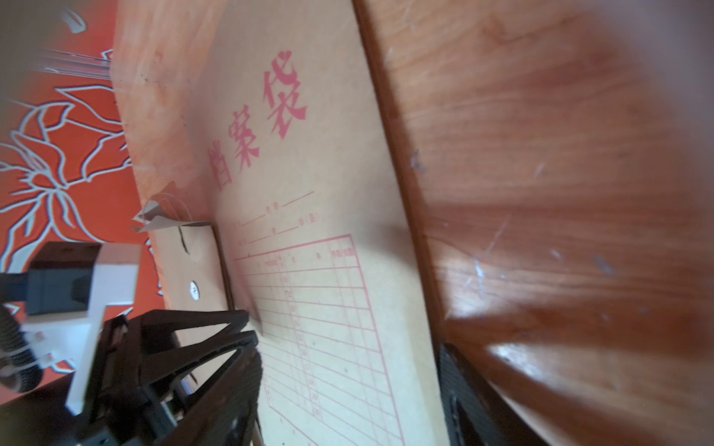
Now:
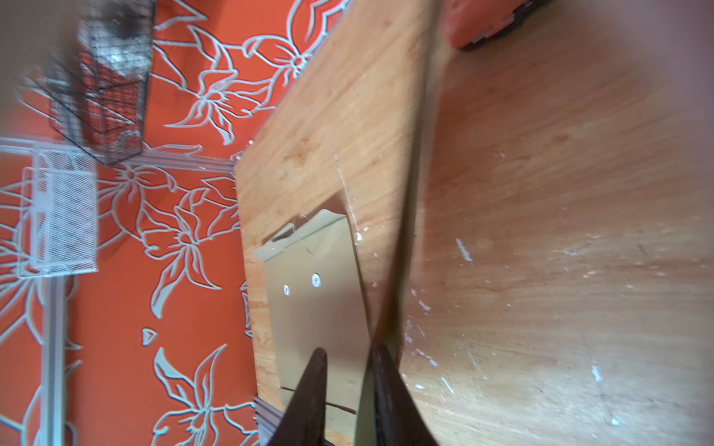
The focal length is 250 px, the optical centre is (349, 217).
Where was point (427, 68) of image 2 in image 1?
out of view
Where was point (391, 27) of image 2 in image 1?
out of view
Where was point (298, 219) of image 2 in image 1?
[170, 196]
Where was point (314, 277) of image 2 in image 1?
[192, 285]
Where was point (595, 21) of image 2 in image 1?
out of view
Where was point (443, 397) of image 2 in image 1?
out of view
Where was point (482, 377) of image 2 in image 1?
out of view
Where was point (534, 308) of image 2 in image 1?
out of view
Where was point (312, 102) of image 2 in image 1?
out of view
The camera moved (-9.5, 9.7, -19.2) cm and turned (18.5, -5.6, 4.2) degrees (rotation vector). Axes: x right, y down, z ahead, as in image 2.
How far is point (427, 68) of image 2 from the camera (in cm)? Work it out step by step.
In image 1: out of view, so can't triangulate
Depth by eye ≈ 31.7 cm
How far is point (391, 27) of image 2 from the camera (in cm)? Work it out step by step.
In image 1: out of view, so can't triangulate
Depth by eye ≈ 36.0 cm
